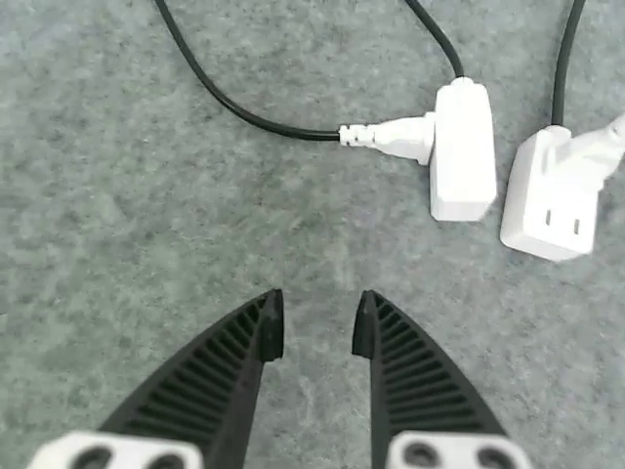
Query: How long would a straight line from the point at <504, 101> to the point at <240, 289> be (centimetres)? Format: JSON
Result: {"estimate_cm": 14.3}
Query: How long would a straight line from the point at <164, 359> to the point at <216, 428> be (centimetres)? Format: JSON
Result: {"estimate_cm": 8.8}
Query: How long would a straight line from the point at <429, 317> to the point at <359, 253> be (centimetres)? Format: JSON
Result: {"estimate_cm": 3.7}
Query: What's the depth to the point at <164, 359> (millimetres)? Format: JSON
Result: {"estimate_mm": 162}
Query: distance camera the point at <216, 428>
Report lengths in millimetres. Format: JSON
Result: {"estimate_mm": 82}
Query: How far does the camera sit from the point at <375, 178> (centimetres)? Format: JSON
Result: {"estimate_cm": 18.6}
